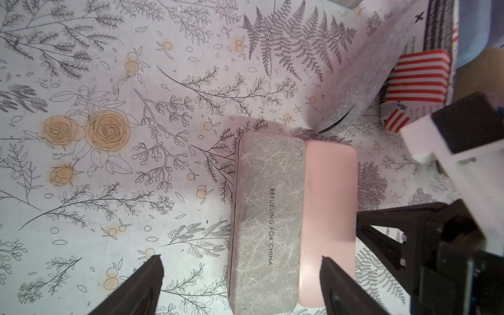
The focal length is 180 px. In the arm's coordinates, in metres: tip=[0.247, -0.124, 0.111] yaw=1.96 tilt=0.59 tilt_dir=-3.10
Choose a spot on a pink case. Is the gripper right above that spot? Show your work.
Pink case: at (327, 204)
Spot straight below the gripper: (225, 219)
Gap right in the picture ≈ 0.105 m
Gap up in the picture ≈ 0.016 m
Picture right, in the arm's axes = (cos(yaw), sin(yaw)) = (cos(1.96), sin(1.96)) = (-0.379, 0.925)
Picture up, in the arm's axes = (-sin(yaw), cos(yaw)) = (-0.925, -0.379)
Move = gap right × picture right + gap up × picture up = 0.105 × (-0.379, 0.925) + 0.016 × (-0.925, -0.379) = (-0.055, 0.091) m
Goal = tip + move = (0.247, -0.124) + (-0.055, 0.091) = (0.192, -0.033) m
Length of the move = √((-0.055)² + 0.091²) = 0.106 m
Lined up (within 0.02 m)? 0.106 ≥ 0.02, so no
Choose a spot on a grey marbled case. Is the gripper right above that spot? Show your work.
Grey marbled case: at (268, 218)
Spot straight below the gripper: (225, 219)
Gap right in the picture ≈ 0.038 m
Gap up in the picture ≈ 0.006 m
Picture right, in the arm's axes = (cos(yaw), sin(yaw)) = (cos(1.96), sin(1.96)) = (-0.379, 0.925)
Picture up, in the arm's axes = (-sin(yaw), cos(yaw)) = (-0.925, -0.379)
Move = gap right × picture right + gap up × picture up = 0.038 × (-0.379, 0.925) + 0.006 × (-0.925, -0.379) = (-0.020, 0.033) m
Goal = tip + move = (0.247, -0.124) + (-0.020, 0.033) = (0.227, -0.091) m
Length of the move = √((-0.020)² + 0.033²) = 0.039 m
Lined up (within 0.02 m)? 0.039 ≥ 0.02, so no
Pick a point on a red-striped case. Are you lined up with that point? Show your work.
Red-striped case: at (417, 78)
Spot straight below the gripper: (225, 219)
Gap right in the picture ≈ 0.212 m
Gap up in the picture ≈ 0.149 m
Picture right, in the arm's axes = (cos(yaw), sin(yaw)) = (cos(1.96), sin(1.96)) = (-0.379, 0.925)
Picture up, in the arm's axes = (-sin(yaw), cos(yaw)) = (-0.925, -0.379)
Move = gap right × picture right + gap up × picture up = 0.212 × (-0.379, 0.925) + 0.149 × (-0.925, -0.379) = (-0.218, 0.140) m
Goal = tip + move = (0.247, -0.124) + (-0.218, 0.140) = (0.029, 0.016) m
Length of the move = √((-0.218)² + 0.140²) = 0.259 m
Lined up (within 0.02 m)? 0.259 ≥ 0.02, so no
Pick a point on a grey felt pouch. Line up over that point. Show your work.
Grey felt pouch: at (354, 82)
Spot straight below the gripper: (225, 219)
Gap right in the picture ≈ 0.116 m
Gap up in the picture ≈ 0.128 m
Picture right, in the arm's axes = (cos(yaw), sin(yaw)) = (cos(1.96), sin(1.96)) = (-0.379, 0.925)
Picture up, in the arm's axes = (-sin(yaw), cos(yaw)) = (-0.925, -0.379)
Move = gap right × picture right + gap up × picture up = 0.116 × (-0.379, 0.925) + 0.128 × (-0.925, -0.379) = (-0.162, 0.059) m
Goal = tip + move = (0.247, -0.124) + (-0.162, 0.059) = (0.085, -0.065) m
Length of the move = √((-0.162)² + 0.059²) = 0.172 m
Lined up before the move (within 0.02 m)? 0.172 ≥ 0.02, so no
